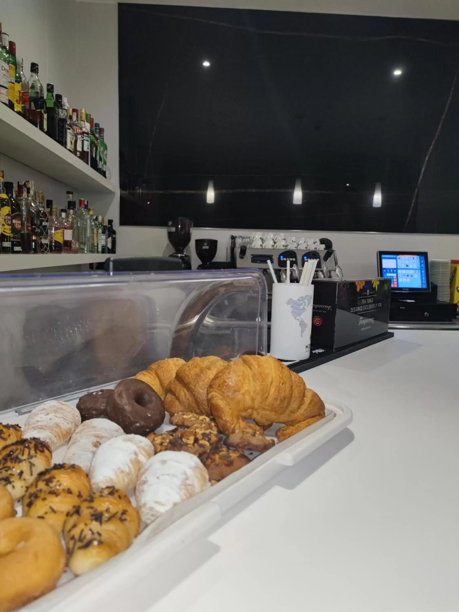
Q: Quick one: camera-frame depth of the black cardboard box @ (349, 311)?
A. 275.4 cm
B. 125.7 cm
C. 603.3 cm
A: B
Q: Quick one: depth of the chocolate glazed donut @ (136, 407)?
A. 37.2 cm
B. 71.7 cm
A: B
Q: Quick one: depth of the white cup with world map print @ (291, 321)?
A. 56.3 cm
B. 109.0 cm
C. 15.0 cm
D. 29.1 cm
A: B
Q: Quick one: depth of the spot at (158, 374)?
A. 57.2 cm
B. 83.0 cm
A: B
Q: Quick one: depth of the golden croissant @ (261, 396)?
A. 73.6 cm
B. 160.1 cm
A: A
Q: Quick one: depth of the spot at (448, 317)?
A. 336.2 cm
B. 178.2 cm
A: B
